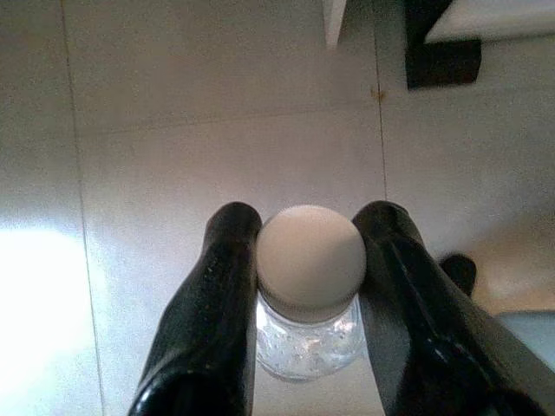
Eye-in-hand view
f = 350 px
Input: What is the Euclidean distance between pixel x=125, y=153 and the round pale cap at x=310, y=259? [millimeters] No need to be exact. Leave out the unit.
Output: 678
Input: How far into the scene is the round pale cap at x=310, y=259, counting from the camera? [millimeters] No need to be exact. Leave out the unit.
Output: 82
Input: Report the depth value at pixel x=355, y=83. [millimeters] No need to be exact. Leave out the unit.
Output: 630
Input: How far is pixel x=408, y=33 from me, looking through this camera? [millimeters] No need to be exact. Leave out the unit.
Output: 598
